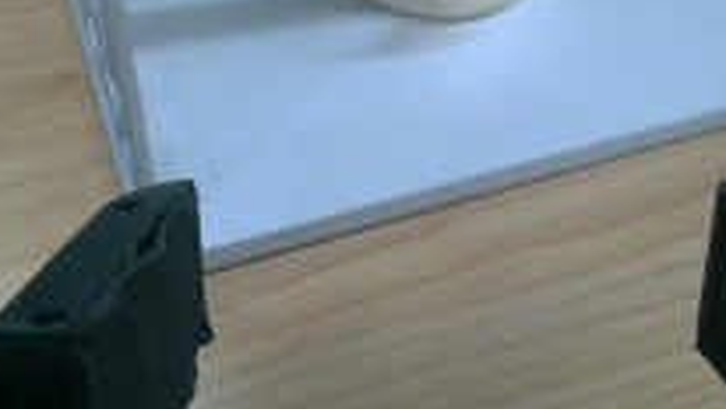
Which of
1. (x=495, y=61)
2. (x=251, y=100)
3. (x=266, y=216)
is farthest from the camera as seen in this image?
(x=495, y=61)

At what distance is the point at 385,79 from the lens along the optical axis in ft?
0.807

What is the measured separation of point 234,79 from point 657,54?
148mm

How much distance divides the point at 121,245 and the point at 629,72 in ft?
0.715

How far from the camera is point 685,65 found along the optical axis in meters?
0.265

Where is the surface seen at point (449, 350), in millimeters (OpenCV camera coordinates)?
(23, 39, 207)

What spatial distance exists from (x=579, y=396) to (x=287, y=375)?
0.077 m

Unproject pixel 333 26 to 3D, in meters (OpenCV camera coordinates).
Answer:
(-0.010, -0.060, 0.259)

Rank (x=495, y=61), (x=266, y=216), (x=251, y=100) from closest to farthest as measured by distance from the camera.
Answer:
(x=266, y=216), (x=251, y=100), (x=495, y=61)

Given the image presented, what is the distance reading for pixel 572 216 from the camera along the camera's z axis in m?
0.240

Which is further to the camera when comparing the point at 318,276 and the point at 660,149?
the point at 660,149

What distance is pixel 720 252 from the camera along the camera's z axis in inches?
3.69

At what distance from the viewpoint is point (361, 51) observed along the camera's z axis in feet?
0.827

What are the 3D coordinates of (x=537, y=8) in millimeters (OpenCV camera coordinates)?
(64, -71, 276)

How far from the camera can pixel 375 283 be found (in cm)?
21.8

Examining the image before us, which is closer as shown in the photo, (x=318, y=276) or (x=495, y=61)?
(x=318, y=276)

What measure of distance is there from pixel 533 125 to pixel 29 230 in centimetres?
15.2

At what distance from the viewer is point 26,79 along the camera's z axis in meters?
0.250

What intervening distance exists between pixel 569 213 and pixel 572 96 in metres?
0.039

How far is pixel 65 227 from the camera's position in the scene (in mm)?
218

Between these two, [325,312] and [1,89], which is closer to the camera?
[325,312]

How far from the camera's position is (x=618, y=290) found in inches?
8.82
